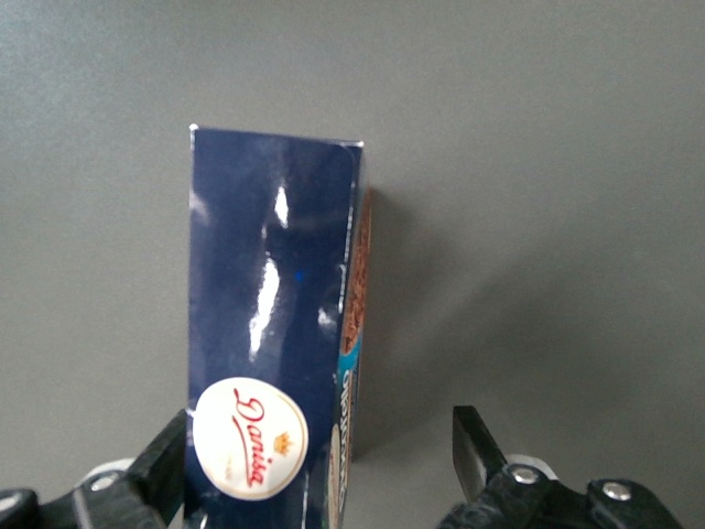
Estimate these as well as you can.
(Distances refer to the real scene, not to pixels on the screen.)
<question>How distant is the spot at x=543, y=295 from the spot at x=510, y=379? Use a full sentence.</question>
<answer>The spot at x=543, y=295 lies at a distance from the spot at x=510, y=379 of about 0.048 m.</answer>
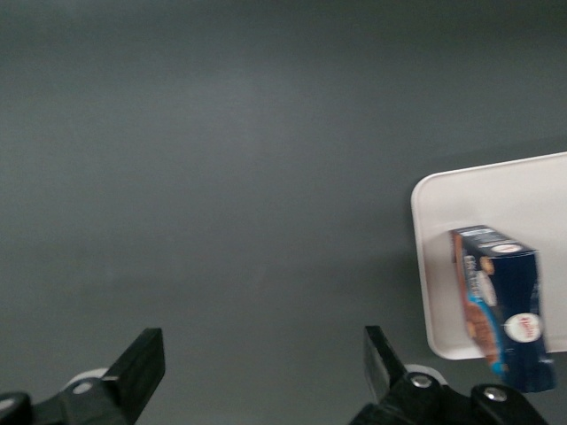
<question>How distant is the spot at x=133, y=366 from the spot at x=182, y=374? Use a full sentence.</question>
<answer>The spot at x=133, y=366 lies at a distance from the spot at x=182, y=374 of about 0.451 m.</answer>
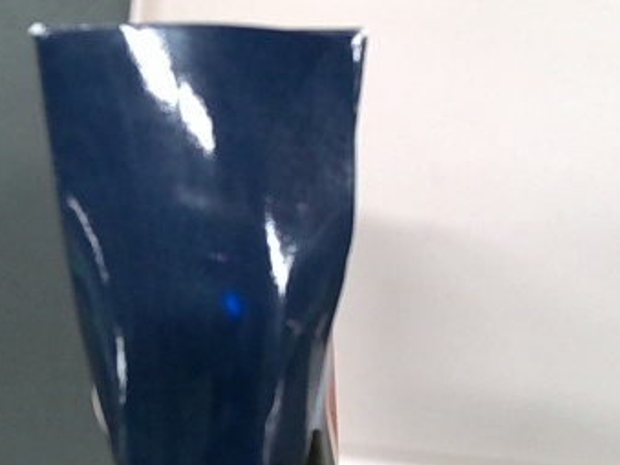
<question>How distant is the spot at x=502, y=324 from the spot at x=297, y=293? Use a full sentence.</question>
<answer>The spot at x=502, y=324 lies at a distance from the spot at x=297, y=293 of about 0.255 m.</answer>
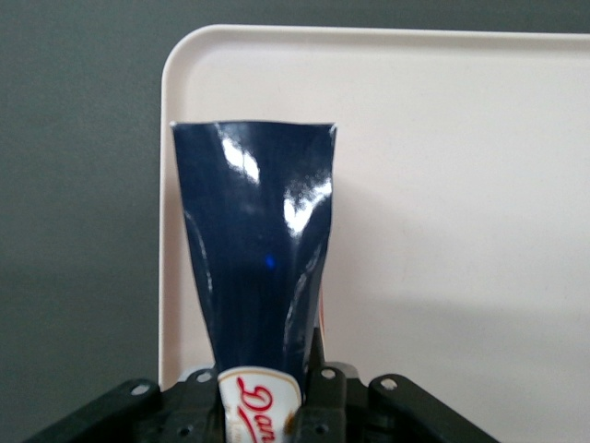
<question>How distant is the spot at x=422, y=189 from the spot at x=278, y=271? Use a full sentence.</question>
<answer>The spot at x=422, y=189 lies at a distance from the spot at x=278, y=271 of about 0.150 m.</answer>
